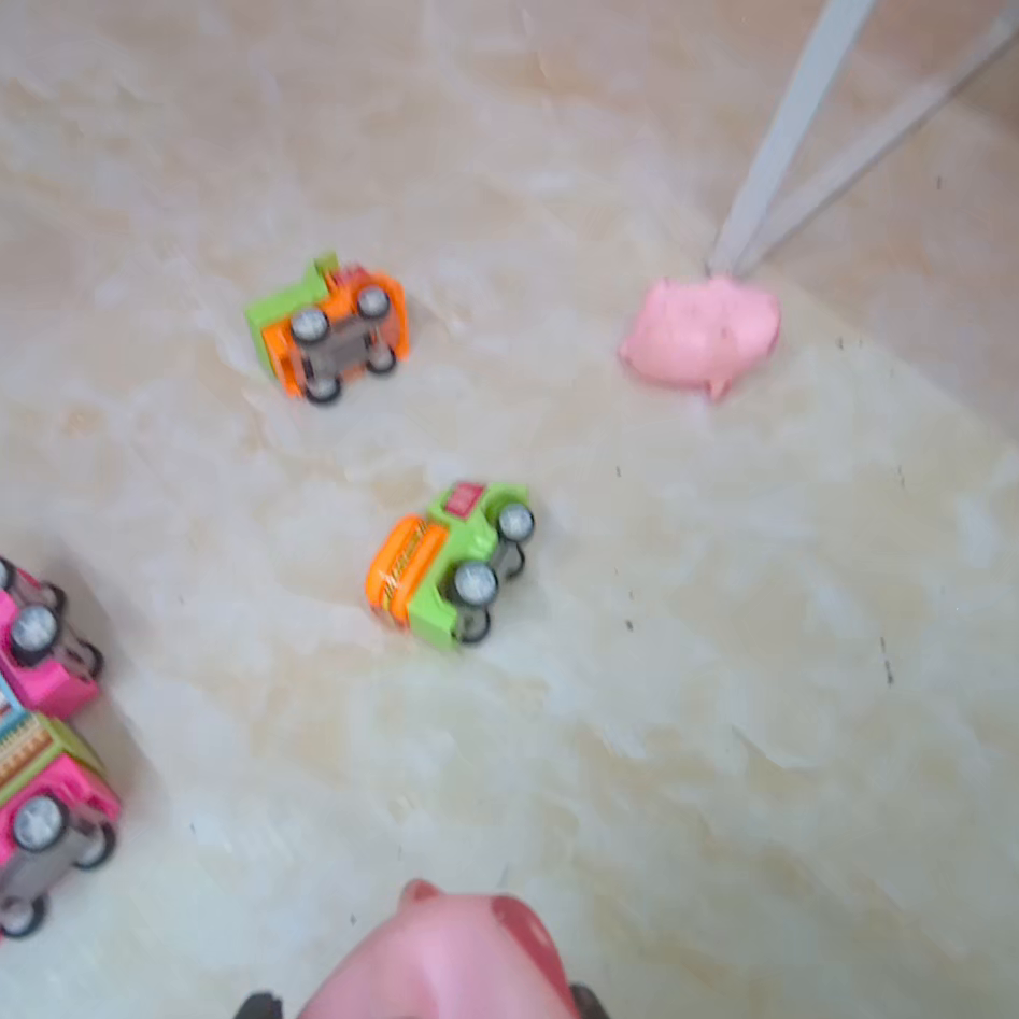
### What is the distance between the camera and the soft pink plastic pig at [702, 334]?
Looks like 23.4 centimetres.

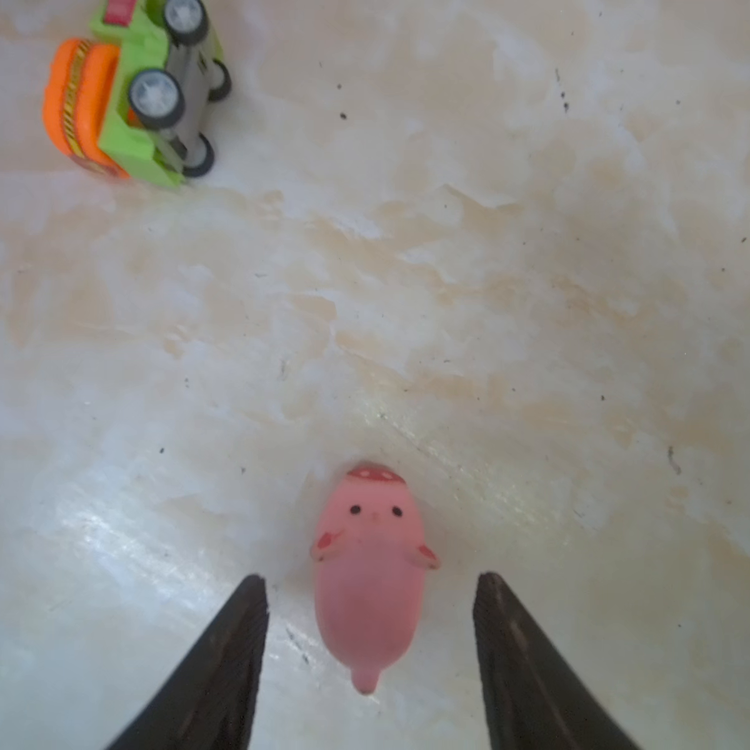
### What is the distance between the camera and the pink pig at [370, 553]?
Looks like 10.7 centimetres.

